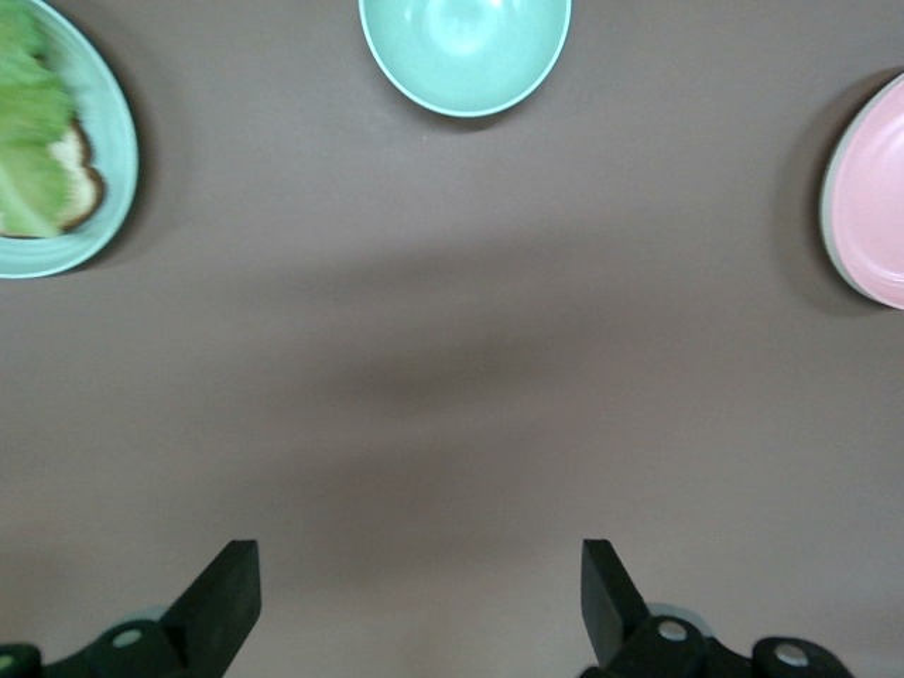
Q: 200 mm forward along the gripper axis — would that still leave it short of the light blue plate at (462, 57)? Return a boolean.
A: True
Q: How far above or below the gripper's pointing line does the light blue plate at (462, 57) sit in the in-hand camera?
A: Up: 248 mm
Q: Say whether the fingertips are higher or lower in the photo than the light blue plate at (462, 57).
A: Lower
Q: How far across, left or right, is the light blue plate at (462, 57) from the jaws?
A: Right: 14 mm
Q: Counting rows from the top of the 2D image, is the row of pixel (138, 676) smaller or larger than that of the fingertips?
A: Larger
